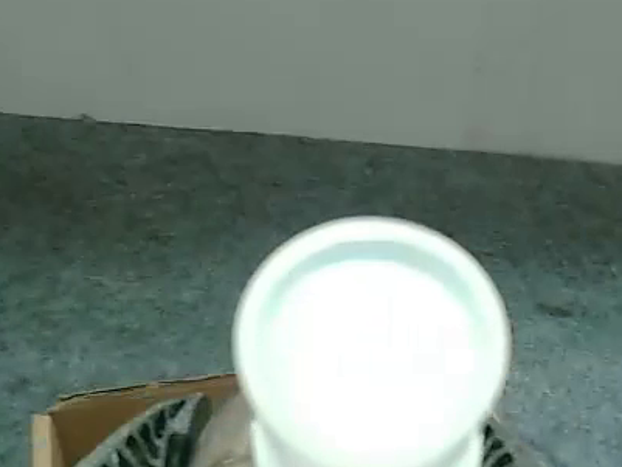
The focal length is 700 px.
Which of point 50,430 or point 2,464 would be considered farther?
point 2,464

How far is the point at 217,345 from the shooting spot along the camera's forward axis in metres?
0.303

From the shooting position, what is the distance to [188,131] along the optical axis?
1.356 feet

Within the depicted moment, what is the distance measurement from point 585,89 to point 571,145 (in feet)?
0.137

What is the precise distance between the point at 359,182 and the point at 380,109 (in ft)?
0.160

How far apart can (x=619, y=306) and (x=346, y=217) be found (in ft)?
0.495

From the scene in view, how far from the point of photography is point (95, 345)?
0.961 ft

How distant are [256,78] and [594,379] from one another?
0.780ft

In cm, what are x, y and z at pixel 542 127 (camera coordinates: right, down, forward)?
(14.4, -6.6, 44.3)

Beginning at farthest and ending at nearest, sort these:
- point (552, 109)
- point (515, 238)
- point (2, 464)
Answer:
point (552, 109), point (515, 238), point (2, 464)

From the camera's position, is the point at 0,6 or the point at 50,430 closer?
the point at 50,430

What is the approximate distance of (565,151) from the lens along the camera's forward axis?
0.458 m

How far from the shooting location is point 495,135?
1.455ft

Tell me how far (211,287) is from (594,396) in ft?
0.605

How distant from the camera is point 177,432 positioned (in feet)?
0.345

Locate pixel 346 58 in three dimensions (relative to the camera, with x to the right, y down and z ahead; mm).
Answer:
(20, -97, 396)

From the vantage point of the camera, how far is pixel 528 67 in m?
0.411

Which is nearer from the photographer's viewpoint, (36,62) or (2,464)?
(2,464)

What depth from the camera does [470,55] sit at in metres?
0.402

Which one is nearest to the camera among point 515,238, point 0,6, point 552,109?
point 0,6

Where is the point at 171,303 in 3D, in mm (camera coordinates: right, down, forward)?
(-63, 32, 316)

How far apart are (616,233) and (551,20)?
0.127 metres

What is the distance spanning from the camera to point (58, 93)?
394 mm
